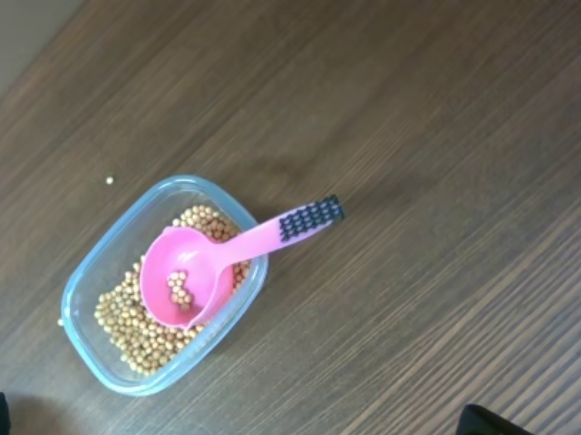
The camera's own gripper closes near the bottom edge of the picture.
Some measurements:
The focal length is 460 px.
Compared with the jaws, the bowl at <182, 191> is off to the left.
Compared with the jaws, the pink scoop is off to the left.
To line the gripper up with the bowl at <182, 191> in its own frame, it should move 40 mm to the left and 31 mm down.
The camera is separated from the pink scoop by 366 mm.
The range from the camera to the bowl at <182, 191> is 354 mm.
